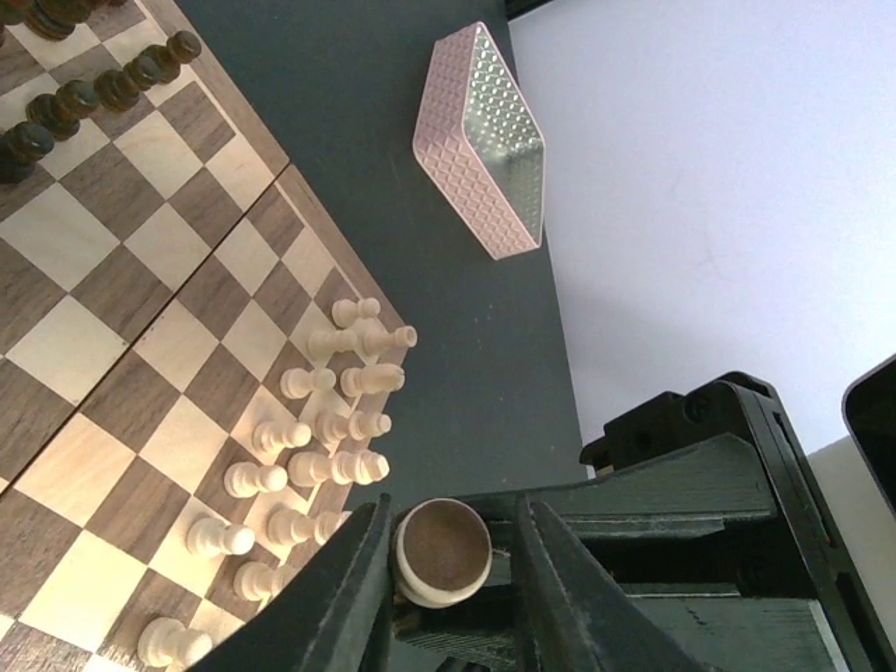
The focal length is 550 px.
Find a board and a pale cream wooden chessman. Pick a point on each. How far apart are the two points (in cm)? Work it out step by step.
Board: at (175, 262), depth ≈ 23.7 cm
Pale cream wooden chessman: at (165, 643), depth ≈ 20.1 cm
Difference in the image plane ≈ 14.7 cm
Depth difference = 23.7 - 20.1 = 3.6 cm
Straight-line distance = √(difference in the image plane² + depth difference²) = √(14.7² + 3.6²) = 15.1 cm
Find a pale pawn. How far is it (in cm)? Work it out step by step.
Position in the image: (213, 538)
Edges: (216, 555), (224, 523)
Apparent span = √((224 - 216)² + (555 - 523)²) = 33 px
Real span ≈ 1.3 cm
Depth = focal length × real span / apparent span = 550 × 1.3 / 33 = 21.7 cm
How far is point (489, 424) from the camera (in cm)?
52.4
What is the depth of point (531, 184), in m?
0.633
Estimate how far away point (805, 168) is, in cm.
65.5
